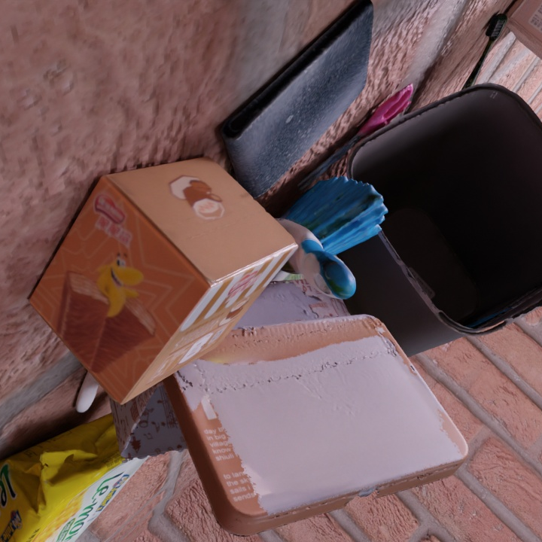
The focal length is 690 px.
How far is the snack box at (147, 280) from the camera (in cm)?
37.5
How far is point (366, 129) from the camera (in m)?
0.582
